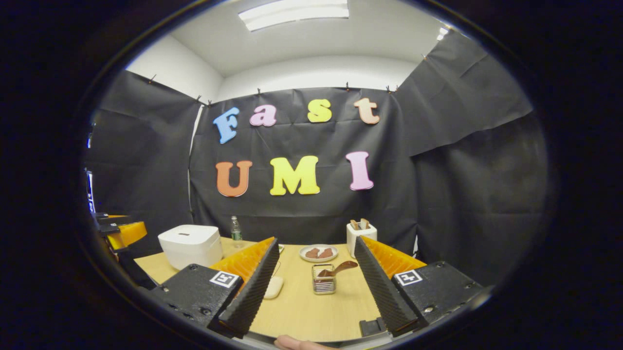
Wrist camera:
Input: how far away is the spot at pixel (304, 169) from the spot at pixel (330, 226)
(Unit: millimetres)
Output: around 485 millimetres
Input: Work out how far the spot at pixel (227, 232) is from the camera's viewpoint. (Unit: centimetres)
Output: around 98.9 centimetres
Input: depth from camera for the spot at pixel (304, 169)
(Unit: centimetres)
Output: around 111.0 centimetres
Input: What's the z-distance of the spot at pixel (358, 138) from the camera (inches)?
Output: around 44.2 inches
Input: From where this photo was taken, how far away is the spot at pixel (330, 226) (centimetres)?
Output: around 103.2 centimetres
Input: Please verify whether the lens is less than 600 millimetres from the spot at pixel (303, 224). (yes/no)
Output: no
